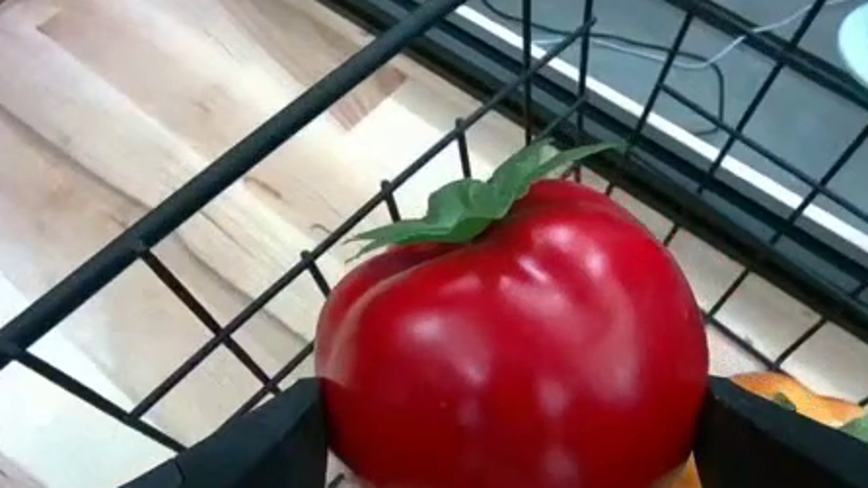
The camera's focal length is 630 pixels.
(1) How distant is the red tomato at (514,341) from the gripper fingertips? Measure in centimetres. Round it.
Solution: Around 3 centimetres, I'd say.
